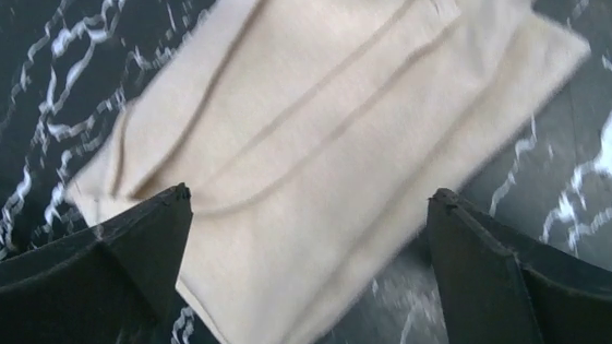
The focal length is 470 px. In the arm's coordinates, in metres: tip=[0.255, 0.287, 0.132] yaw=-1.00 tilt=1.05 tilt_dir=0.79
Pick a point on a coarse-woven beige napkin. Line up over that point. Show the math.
Coarse-woven beige napkin: at (372, 60)
Where the gripper would land: (380, 202)
Error right in the picture ~ -0.004 m
Error up in the picture ~ 0.076 m
Picture right, in the arm's axes = (cos(yaw), sin(yaw)) = (cos(-1.00), sin(-1.00)) = (0.540, -0.841)
Picture up, in the arm's axes = (-sin(yaw), cos(yaw)) = (0.841, 0.540)
Move = error right * picture right + error up * picture up = -0.004 * (0.540, -0.841) + 0.076 * (0.841, 0.540) = (0.062, 0.044) m
New position = tip + move = (0.255, 0.287) + (0.062, 0.044) = (0.317, 0.331) m
Distance to move = sqrt(0.062**2 + 0.044**2) = 0.076 m
Lined up before the move (within 0.02 m)? 0.076 >= 0.02, so no
